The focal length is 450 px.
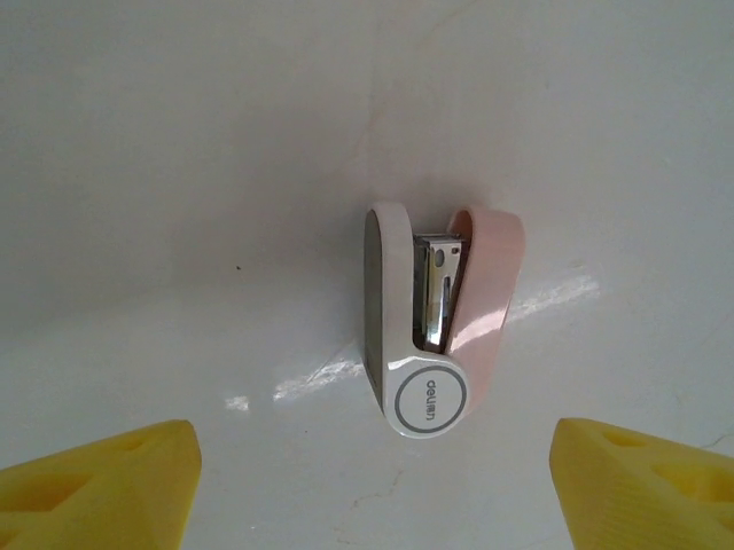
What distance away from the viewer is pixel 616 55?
135mm

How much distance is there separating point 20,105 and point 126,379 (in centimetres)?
8.0

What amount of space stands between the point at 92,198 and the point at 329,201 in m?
0.07

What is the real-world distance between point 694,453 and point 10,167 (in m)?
0.16

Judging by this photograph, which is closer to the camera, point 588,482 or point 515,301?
point 588,482

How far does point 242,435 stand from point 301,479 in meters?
0.03

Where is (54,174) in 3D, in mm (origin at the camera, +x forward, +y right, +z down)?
(119, -83, -26)

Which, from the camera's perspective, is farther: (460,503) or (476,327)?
(460,503)

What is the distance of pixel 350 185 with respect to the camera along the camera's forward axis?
13.2cm

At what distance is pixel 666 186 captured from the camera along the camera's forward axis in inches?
5.89

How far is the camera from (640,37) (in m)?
0.13

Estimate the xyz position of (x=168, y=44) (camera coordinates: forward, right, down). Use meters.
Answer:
(0.115, -0.051, -0.059)

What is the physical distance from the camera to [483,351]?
0.13m

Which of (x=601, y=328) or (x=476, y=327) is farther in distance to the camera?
(x=601, y=328)

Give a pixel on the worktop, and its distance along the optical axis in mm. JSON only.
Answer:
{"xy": [172, 138], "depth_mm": 121}

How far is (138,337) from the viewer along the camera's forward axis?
13.4cm

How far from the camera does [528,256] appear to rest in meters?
0.15

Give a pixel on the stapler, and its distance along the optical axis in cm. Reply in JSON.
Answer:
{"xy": [430, 331], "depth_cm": 12.5}

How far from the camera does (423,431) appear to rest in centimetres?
12.9
